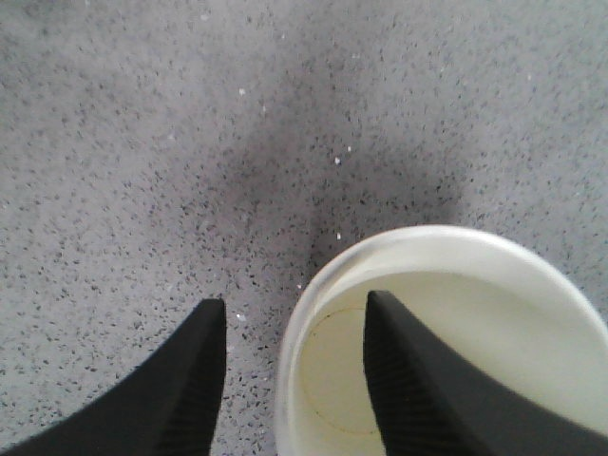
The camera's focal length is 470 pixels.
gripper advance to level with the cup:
2.7 centimeters
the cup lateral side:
right
